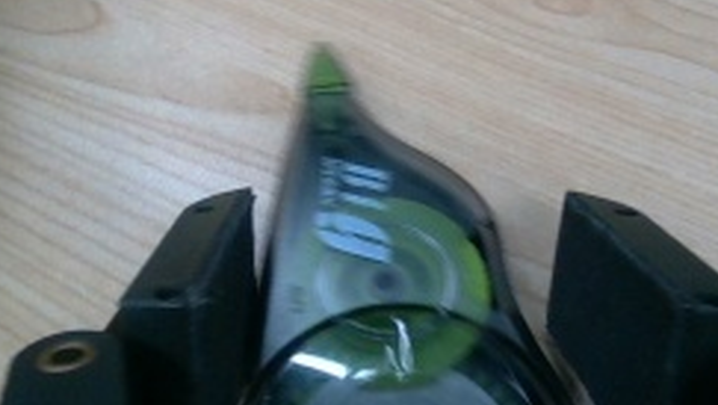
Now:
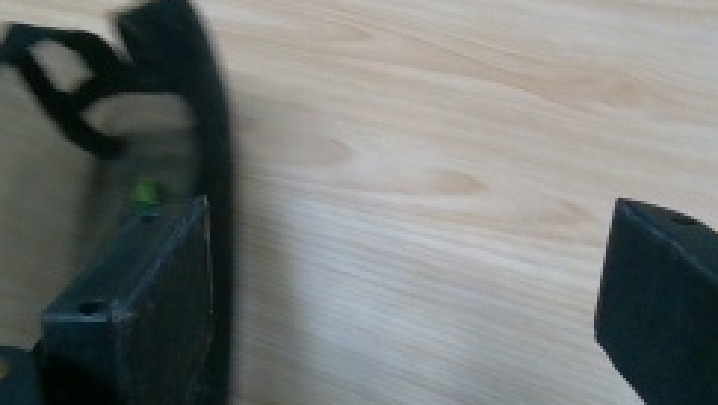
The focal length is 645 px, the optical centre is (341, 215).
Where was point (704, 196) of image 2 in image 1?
[662, 177]
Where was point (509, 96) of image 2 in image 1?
out of view
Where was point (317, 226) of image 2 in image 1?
[6, 134]
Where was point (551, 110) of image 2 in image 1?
[446, 2]
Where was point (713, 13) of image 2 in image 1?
out of view
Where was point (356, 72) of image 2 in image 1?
out of view
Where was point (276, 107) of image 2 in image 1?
out of view
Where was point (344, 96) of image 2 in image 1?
out of view
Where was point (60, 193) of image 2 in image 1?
out of view
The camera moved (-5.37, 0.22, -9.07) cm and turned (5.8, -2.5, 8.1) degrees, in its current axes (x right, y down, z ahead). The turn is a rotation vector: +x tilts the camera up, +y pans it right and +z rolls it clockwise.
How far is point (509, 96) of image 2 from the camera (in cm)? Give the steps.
Same point in image 1: out of view, so can't triangulate
Depth by eye ≈ 24.6 cm
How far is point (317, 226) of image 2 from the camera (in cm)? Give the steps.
Same point in image 1: (6, 134)
Lens distortion: small
Corrected for the turn = (6, 134) rotated by (-5.8, 2.5, -8.1) degrees = (39, 245)
Disparity in x = 39 − 317 = -278 px
Pixels from centre = 39 − 341 = -302 px
Depth = (focal length × move right − pixels from centre × move ahead) / disparity = (645 × (-5.37) − (-302) × (-9.07)) / (-278) = (-3463.65 − 2739.14) / (-278) = -6202.79 / (-278) = 22.3 cm
